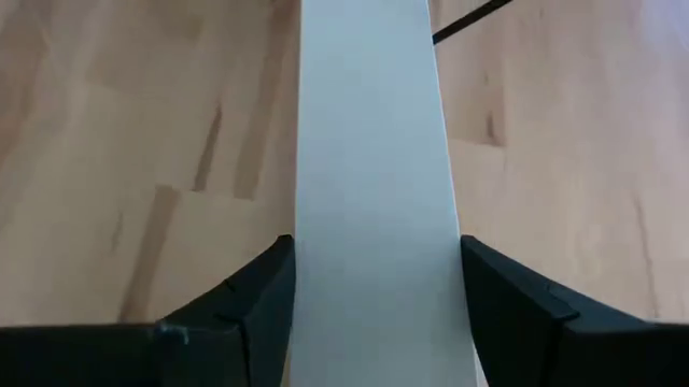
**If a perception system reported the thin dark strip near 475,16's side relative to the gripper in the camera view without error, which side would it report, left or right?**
Right

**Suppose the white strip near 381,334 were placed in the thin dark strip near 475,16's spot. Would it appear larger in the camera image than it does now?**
No

